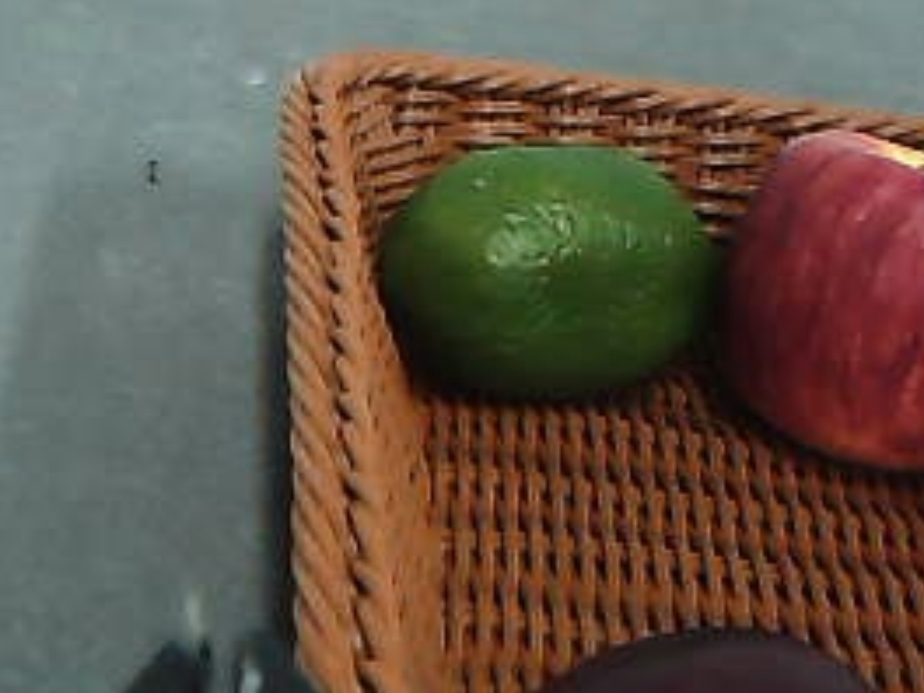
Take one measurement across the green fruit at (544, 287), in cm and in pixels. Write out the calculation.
Actual span ≈ 5.6 cm
Opposite edges: (544, 145), (544, 393)
Span in pixels = 393 − 145 = 248 px
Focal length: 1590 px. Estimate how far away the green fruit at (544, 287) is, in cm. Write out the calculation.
Depth = focal length × actual span ÷ span in pixels = 1590 × 5.6 ÷ 248 = 35.9 cm
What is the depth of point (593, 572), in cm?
32.1
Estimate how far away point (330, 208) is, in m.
0.331
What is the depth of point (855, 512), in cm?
35.1
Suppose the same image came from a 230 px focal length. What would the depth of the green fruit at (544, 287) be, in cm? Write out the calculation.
Depth = focal length × actual span ÷ span in pixels = 230 × 5.6 ÷ 248 = 5.2 cm
